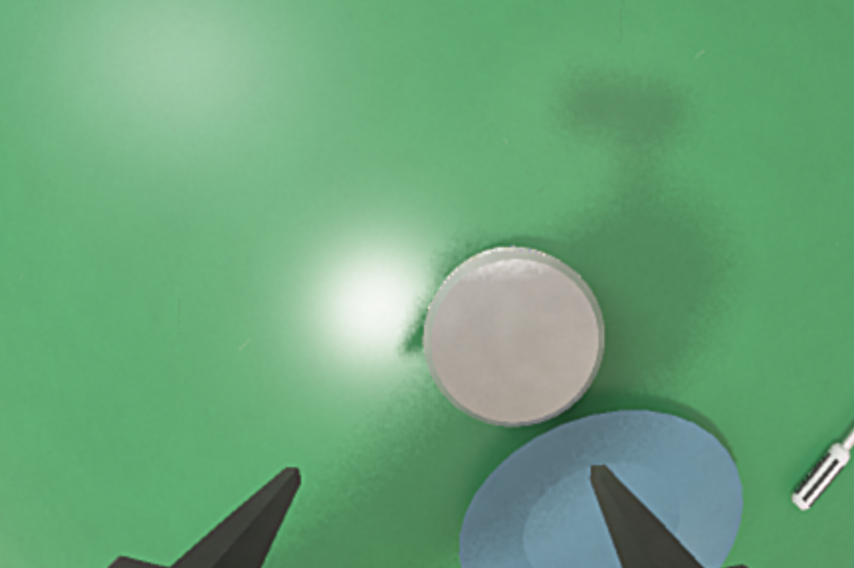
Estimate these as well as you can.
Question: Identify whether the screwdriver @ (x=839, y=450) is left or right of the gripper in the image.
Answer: right

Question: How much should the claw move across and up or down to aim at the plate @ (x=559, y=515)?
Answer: right 0.063 m, down 0.087 m

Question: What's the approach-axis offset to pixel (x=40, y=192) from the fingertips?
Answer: 0.113 m

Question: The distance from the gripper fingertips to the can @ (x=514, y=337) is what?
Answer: 0.082 m

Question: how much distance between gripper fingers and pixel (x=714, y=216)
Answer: 0.198 m

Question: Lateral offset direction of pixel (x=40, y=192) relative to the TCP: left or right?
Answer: left

